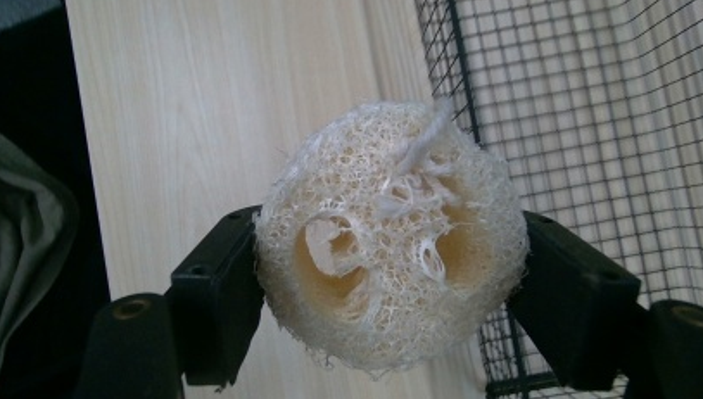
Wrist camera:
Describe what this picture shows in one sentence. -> A black two-fingered gripper holds a pale, fibrous loofah sponge above a light wood-grain surface, beside a black wire mesh basket.
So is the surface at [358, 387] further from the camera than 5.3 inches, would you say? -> yes
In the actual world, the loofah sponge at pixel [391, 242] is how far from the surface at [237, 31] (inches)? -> roughly 9.8 inches
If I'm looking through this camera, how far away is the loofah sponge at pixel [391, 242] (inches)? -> roughly 2.8 inches
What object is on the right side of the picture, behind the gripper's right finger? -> A black wire mesh basket
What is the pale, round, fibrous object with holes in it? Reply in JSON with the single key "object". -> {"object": "loofah sponge"}
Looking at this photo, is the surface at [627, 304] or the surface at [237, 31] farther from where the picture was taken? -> the surface at [237, 31]
